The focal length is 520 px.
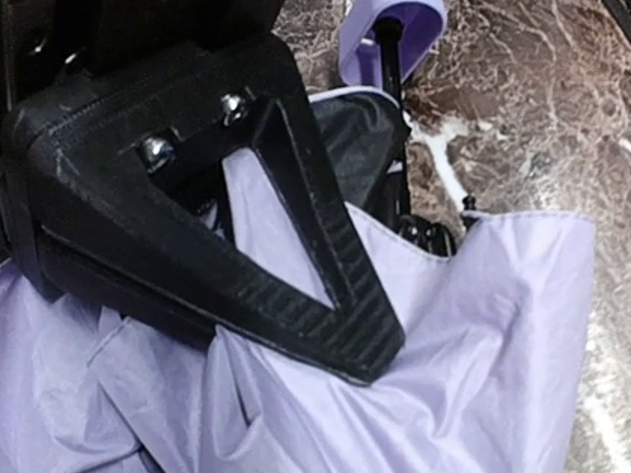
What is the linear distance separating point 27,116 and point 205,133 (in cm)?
3.5

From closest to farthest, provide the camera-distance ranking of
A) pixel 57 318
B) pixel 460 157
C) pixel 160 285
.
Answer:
pixel 160 285
pixel 57 318
pixel 460 157

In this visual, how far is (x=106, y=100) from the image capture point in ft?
0.288

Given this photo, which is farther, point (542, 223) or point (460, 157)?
point (460, 157)

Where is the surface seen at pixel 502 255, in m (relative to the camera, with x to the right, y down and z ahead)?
(0.038, 0.003, 0.100)

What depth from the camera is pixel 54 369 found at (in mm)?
116

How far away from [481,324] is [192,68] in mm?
79

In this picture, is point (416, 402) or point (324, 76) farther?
point (324, 76)

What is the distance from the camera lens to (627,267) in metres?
0.150

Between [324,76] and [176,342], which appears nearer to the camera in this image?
[176,342]

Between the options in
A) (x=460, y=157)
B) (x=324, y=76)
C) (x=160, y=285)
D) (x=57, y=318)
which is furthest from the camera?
(x=324, y=76)

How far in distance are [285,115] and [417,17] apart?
3.42 inches

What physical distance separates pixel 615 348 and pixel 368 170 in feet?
0.313

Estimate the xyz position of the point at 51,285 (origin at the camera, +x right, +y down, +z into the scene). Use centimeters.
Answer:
(-6.6, 1.1, 11.8)

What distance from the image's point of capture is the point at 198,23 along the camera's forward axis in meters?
0.102

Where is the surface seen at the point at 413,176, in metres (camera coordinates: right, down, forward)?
(0.035, -0.021, 0.182)

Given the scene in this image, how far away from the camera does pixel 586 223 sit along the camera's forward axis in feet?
0.321

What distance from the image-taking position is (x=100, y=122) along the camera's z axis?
0.282 ft

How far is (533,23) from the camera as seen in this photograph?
0.658 feet

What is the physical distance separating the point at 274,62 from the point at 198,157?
2.9 centimetres

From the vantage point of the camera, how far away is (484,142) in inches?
7.15

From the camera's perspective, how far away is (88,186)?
8.2 centimetres

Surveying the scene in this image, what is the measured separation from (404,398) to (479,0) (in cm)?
18.9
